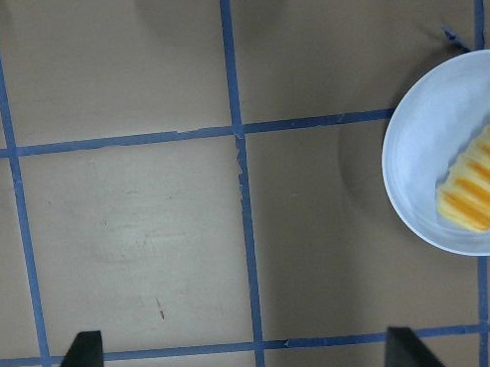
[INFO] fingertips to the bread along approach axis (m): 0.273
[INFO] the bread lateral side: right
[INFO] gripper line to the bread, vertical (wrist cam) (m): 0.011 up
